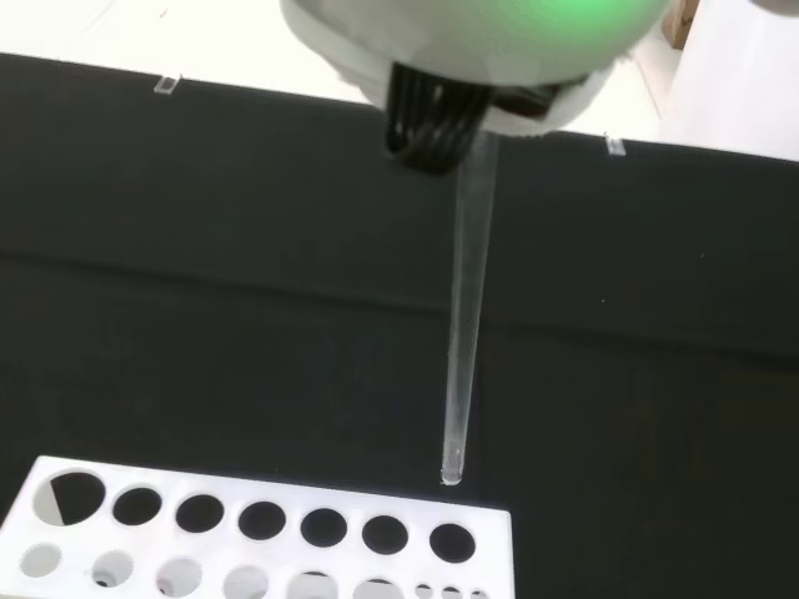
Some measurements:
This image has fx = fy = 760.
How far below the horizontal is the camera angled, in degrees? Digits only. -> 40
